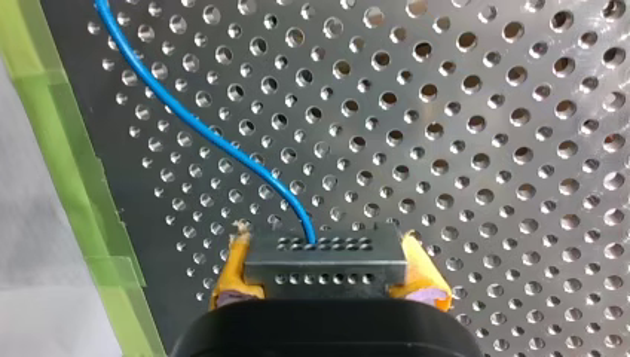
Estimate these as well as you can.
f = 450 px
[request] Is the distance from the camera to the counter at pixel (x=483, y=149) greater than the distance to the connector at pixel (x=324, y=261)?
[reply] yes
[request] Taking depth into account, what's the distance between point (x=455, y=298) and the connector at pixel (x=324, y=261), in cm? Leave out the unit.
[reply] 18.0
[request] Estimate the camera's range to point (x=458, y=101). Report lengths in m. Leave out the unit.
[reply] 0.221
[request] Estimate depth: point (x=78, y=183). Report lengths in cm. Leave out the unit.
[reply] 29.4
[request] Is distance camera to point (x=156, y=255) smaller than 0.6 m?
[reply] yes
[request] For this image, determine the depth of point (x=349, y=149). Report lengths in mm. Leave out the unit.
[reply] 244
